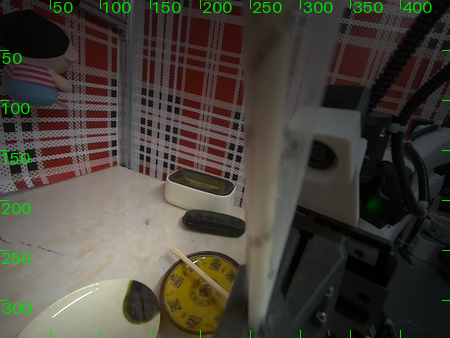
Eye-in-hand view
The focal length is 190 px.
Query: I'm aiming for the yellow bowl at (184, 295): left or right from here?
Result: Left.
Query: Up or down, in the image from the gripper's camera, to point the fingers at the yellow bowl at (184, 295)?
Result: Down.
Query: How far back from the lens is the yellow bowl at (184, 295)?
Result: Roughly 31.7cm.
